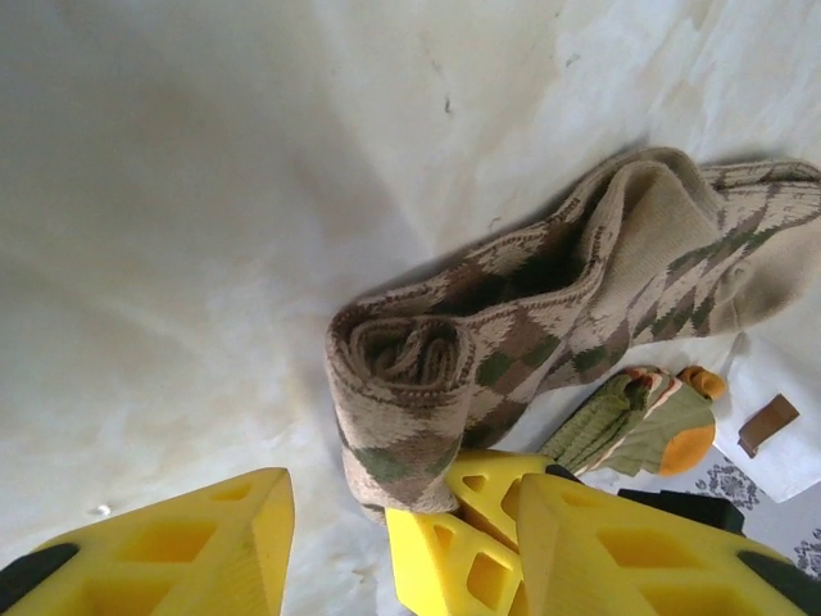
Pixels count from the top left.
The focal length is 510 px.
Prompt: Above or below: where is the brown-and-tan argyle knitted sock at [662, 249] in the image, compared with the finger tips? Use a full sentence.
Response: The brown-and-tan argyle knitted sock at [662, 249] appears above the finger tips in the image.

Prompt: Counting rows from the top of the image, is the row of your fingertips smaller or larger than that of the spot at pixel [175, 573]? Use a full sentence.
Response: The row number is smaller for the fingertips.

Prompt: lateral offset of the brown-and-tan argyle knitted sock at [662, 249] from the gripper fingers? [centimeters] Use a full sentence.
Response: Relative to the jaws, the side-to-side position of the brown-and-tan argyle knitted sock at [662, 249] is 7.0 cm to the right.

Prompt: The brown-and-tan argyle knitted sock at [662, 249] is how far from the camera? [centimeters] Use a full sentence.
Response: The distance from the camera to the brown-and-tan argyle knitted sock at [662, 249] is 13.6 cm.

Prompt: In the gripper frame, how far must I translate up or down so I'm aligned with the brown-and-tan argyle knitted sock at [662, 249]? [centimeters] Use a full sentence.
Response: The up/down move of the end effector in its own frame that lines it up with the brown-and-tan argyle knitted sock at [662, 249] is 2.7 cm up.

